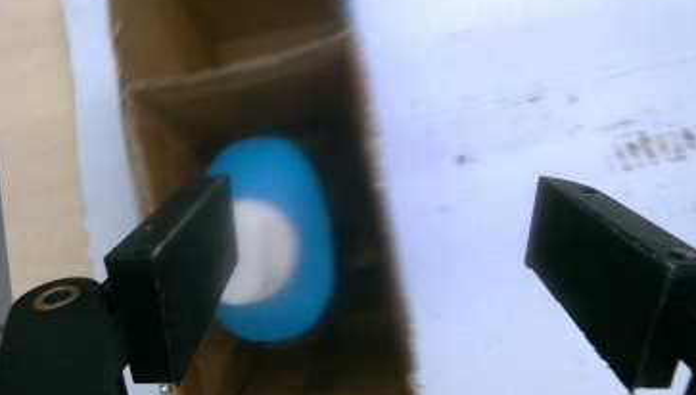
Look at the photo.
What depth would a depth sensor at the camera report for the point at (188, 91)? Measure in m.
Around 0.174 m.
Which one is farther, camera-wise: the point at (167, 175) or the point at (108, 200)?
I think the point at (108, 200).
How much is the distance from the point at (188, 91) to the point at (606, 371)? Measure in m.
The distance is about 0.344 m.
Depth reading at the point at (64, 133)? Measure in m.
Looks like 0.335 m.
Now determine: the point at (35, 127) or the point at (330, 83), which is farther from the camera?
The point at (35, 127) is farther.
